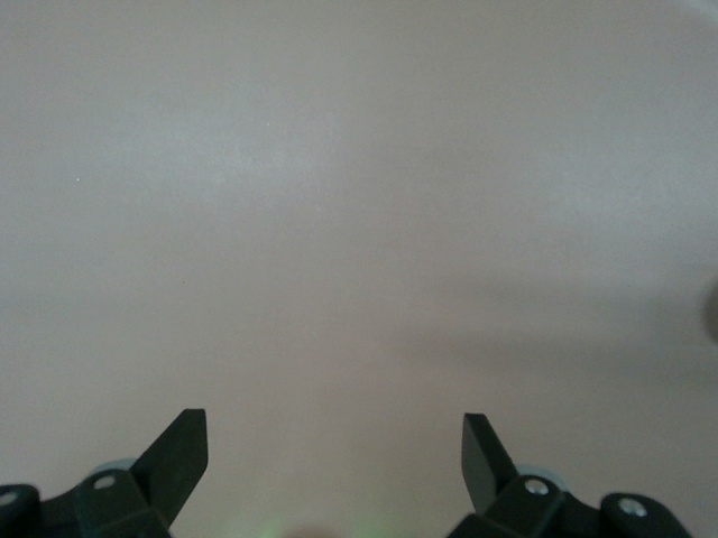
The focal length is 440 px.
Estimate depth: point [542, 179].
[a] 60cm [b] 116cm
a

Can you tell if point [439, 108] is more than 140cm away from the camera?
[a] No [b] Yes
a

How far is point [523, 246] from me, looking through this camera?
[a] 119cm [b] 62cm
b

From the camera, how far is point [695, 109]?
[a] 15cm [b] 37cm [c] 59cm [d] 24cm
c

Point [79, 220] — depth?
[a] 31cm [b] 62cm [c] 123cm [d] 16cm
b

Point [511, 425] — depth?
[a] 202cm [b] 37cm [c] 65cm [d] 114cm
c

